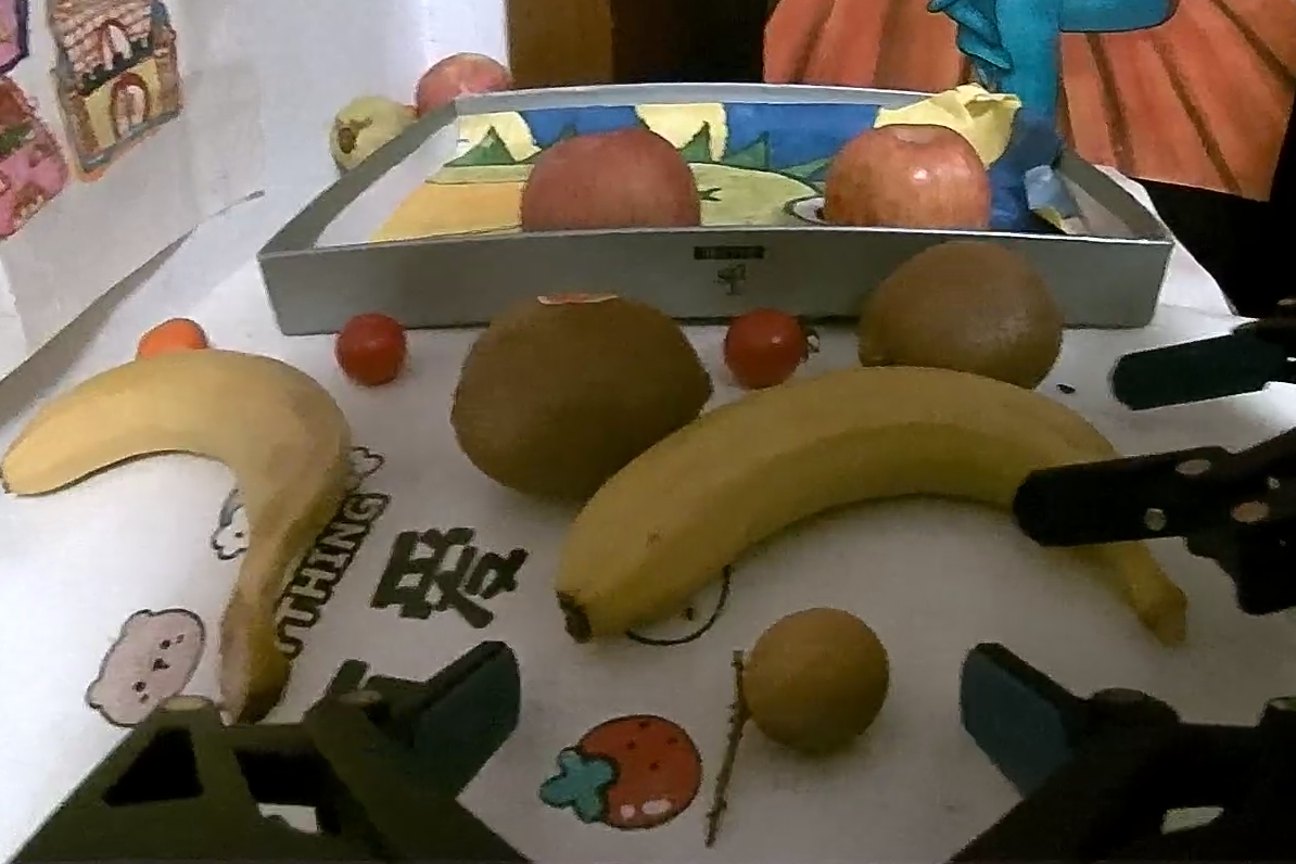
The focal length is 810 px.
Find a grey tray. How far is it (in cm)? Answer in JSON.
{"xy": [711, 271], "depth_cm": 27.0}
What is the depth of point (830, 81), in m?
0.740
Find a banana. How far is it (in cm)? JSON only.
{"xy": [789, 453], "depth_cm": 18.8}
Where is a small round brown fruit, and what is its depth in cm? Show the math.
Position in the image: (820, 668)
Opposite edges: (763, 732), (869, 627)
Size in the image = √((869 - 763)² + (732 - 627)²) = 149 px
Real size ≈ 2.8 cm
Depth = focal length · real size / size in the image = 810 · 2.8 / 149 = 15.2 cm
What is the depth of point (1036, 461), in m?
0.198
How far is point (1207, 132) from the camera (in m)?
0.726
